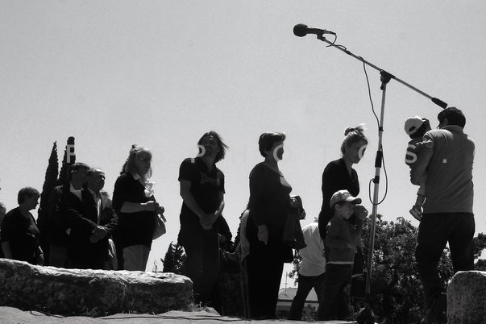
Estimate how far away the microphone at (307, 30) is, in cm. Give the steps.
Edges: (292, 32), (334, 32)
Physical size across the view ≈ 39.1 cm
Size in the image = 334 - 292 = 42 px
Focal length ≈ 650 px
Depth = focal length * physical size / size in the image = 650 * 39.1 / 42 = 605.1 cm
